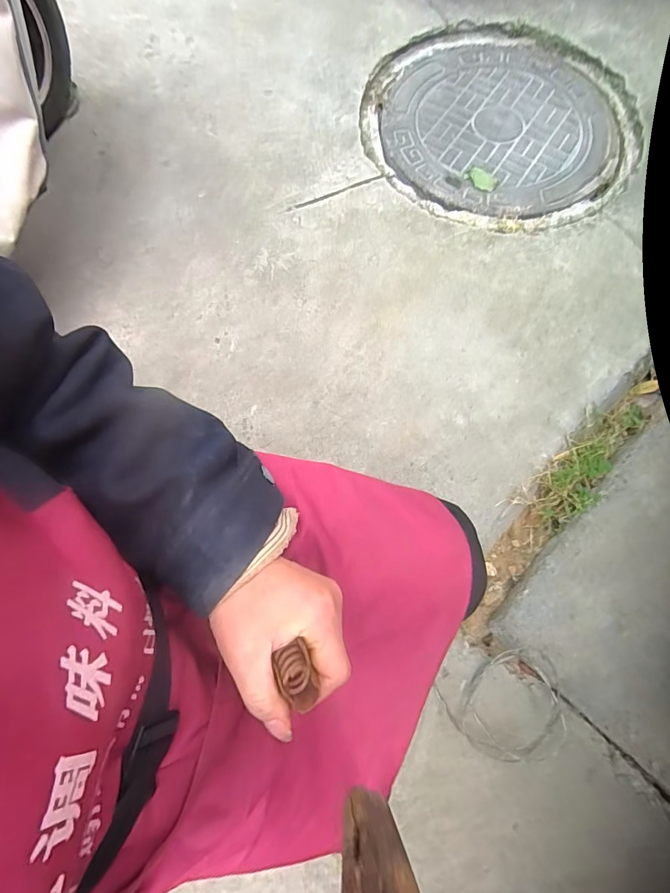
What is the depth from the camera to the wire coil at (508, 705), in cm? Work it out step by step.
Edge pixels: (488, 656), (536, 759)
Physical size across the line of sight ≈ 17.9 cm
Size in the image = √((536 − 488)² + (759 − 656)²) = 114 px
Focal length ≈ 410 px
Distance = focal length × physical size / size in the image = 410 × 17.9 / 114 = 64.4 cm
